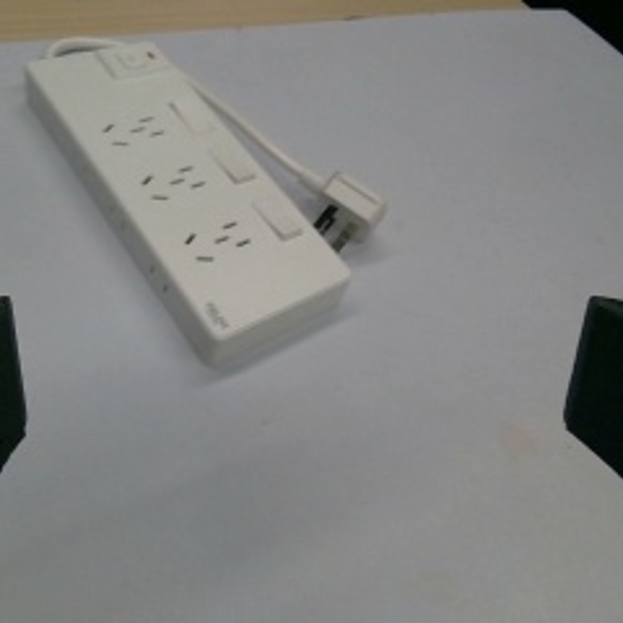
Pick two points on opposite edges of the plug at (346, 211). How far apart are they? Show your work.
Physical size ~ 3.6 cm
Opposite edges: (321, 186), (367, 232)
Size in the image = sqrt((367 - 321)**2 + (232 - 186)**2) = 65 px
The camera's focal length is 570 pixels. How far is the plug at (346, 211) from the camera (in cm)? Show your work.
Depth = focal length * physical size / size in the image = 570 * 3.6 / 65 = 31.6 cm
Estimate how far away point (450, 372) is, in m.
0.29
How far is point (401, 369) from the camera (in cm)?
28.7
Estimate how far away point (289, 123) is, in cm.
38.3
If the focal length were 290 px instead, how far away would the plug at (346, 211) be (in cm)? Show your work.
Depth = focal length * physical size / size in the image = 290 * 3.6 / 65 = 16.1 cm
